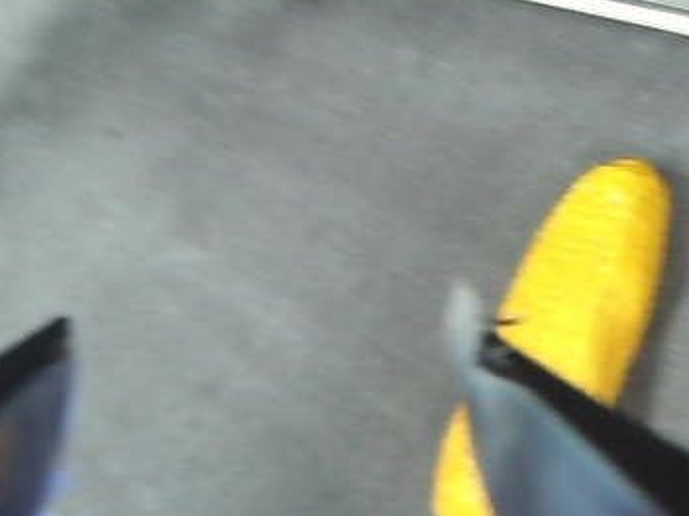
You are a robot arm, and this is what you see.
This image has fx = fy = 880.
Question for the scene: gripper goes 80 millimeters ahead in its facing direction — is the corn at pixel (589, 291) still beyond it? yes
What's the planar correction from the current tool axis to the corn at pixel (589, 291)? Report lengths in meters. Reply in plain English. To line the gripper up with the corn at pixel (589, 291) in its own frame, it should move 0.098 meters to the right and 0.061 meters down.
